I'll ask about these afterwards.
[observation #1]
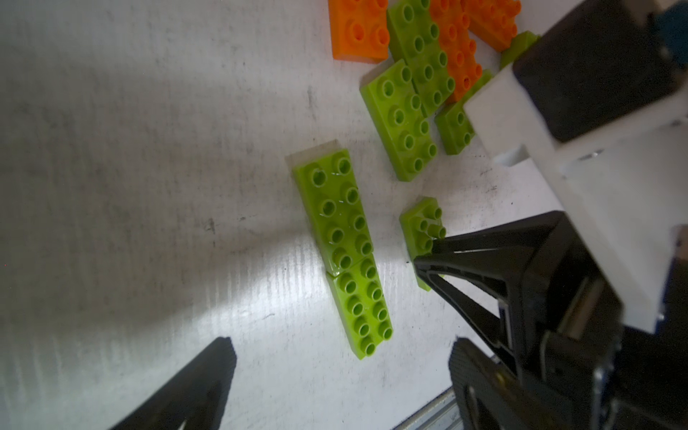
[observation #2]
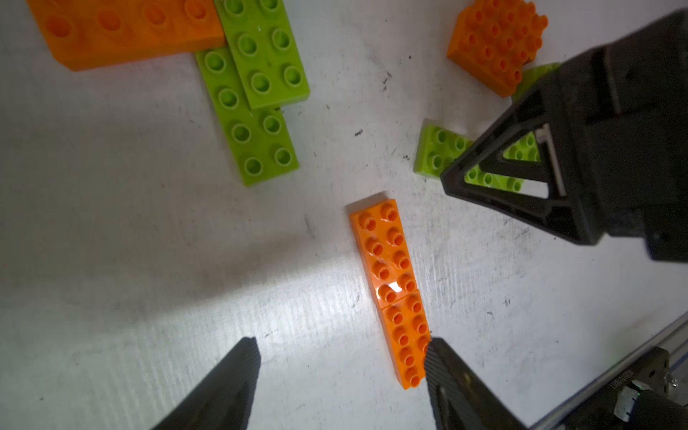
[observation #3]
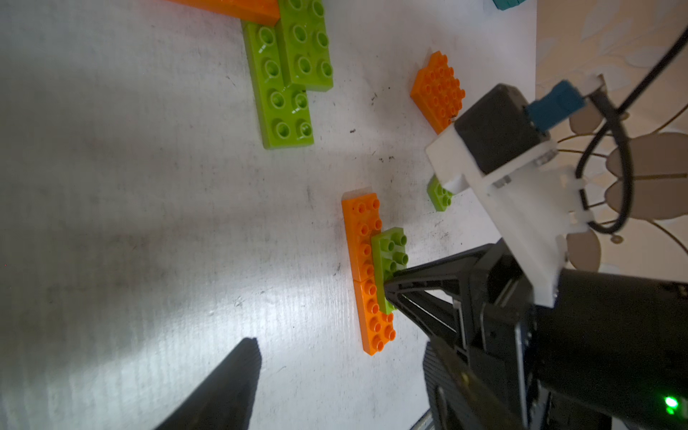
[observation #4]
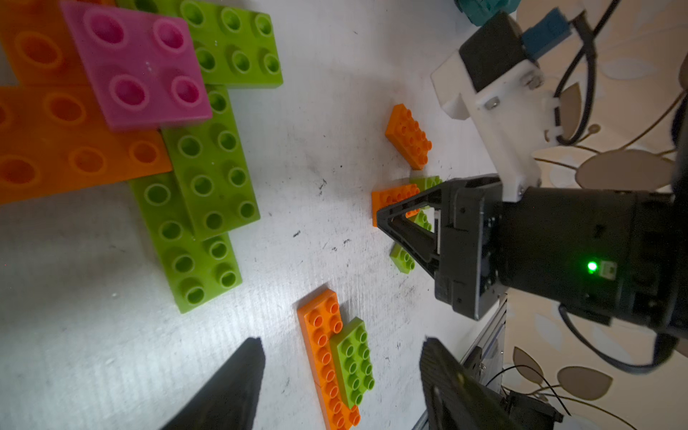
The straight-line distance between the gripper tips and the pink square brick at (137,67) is twelve centimetres.
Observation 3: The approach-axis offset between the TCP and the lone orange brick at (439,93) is twenty-two centimetres.
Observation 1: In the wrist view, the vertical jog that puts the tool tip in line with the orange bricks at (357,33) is eleven centimetres up.
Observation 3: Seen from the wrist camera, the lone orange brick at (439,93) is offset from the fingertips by ten centimetres to the right.
